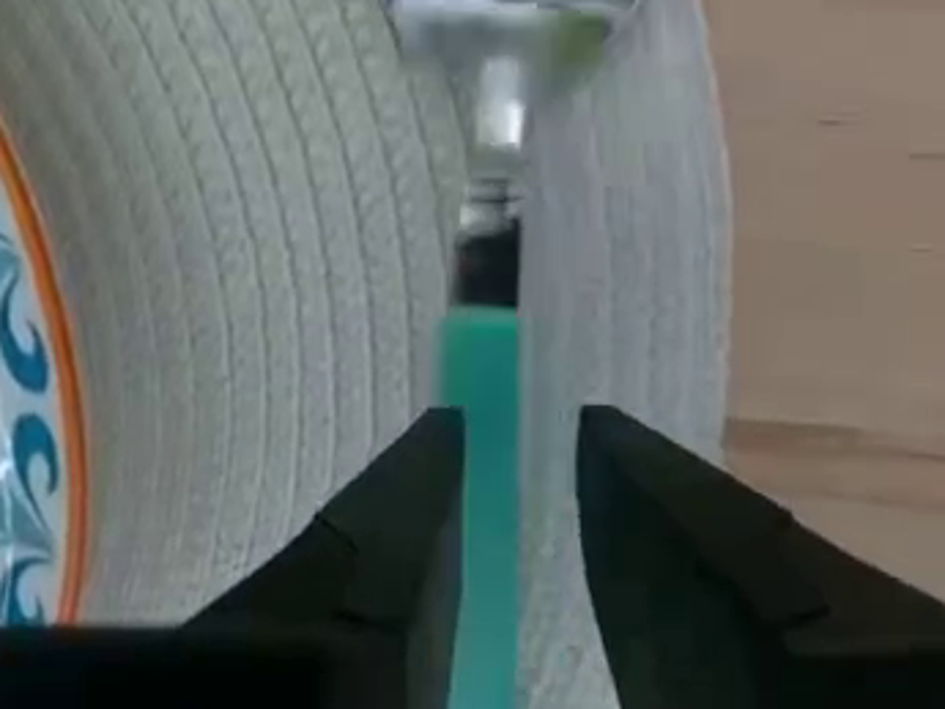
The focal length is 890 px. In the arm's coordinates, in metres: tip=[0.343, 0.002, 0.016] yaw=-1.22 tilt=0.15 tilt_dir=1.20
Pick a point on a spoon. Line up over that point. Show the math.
Spoon: at (497, 381)
Going straight down, the gripper lands at: (519, 407)
Offset right in the picture ≈ -0.003 m
Offset up in the picture ≈ 0.003 m
Picture right, in the arm's axes = (cos(yaw), sin(yaw)) = (cos(-1.22), sin(-1.22)) = (0.344, -0.939)
Picture up, in the arm's axes = (-sin(yaw), cos(yaw)) = (0.939, 0.344)
Move = offset right × picture right + offset up × picture up = -0.003 × (0.344, -0.939) + 0.003 × (0.939, 0.344) = (0.002, 0.004) m
Goal = tip + move = (0.343, 0.002) + (0.002, 0.004) = (0.345, 0.006) m
Distance to move = √(0.002² + 0.004²) = 0.004 m
Lined up already (within 0.02 m)? 0.004 < 0.02, so yes
